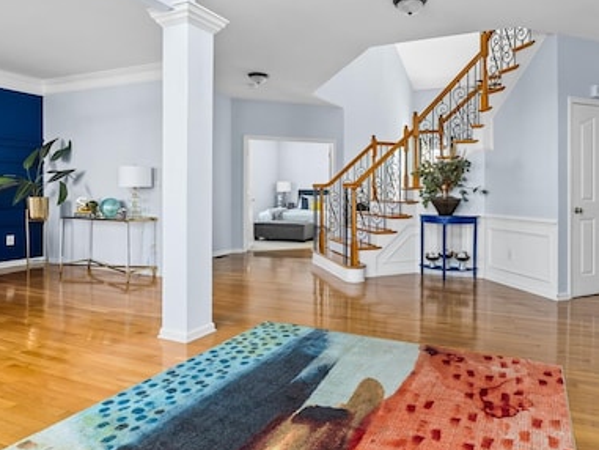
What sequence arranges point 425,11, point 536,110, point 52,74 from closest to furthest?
1. point 425,11
2. point 536,110
3. point 52,74

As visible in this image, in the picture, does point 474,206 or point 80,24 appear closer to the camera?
point 80,24

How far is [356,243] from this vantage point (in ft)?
17.4

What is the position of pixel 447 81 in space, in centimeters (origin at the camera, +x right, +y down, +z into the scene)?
(335, -324, 869)

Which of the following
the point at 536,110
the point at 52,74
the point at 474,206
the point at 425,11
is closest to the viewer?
the point at 425,11

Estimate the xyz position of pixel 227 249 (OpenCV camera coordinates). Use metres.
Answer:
(-1.19, 0.39, 7.70)

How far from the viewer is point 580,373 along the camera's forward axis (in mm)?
2445

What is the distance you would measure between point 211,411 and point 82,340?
5.51 ft

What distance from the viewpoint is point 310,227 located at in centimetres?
901

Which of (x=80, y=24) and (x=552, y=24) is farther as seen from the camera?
(x=80, y=24)

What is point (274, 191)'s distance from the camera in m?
12.0

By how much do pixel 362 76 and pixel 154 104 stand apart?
12.5 feet

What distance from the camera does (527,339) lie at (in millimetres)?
3039

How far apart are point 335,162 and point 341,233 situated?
2.58 m

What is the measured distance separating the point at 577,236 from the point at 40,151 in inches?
271

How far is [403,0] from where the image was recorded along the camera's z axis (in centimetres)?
307

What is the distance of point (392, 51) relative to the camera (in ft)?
26.7

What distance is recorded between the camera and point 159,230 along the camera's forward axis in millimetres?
5883

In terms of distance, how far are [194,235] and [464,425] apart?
2318 millimetres

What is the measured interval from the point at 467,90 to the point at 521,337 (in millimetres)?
4029

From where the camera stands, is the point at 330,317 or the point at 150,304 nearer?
the point at 330,317

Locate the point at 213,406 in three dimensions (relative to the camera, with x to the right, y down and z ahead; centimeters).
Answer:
(-42, 95, 240)

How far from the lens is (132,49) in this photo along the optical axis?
493 centimetres
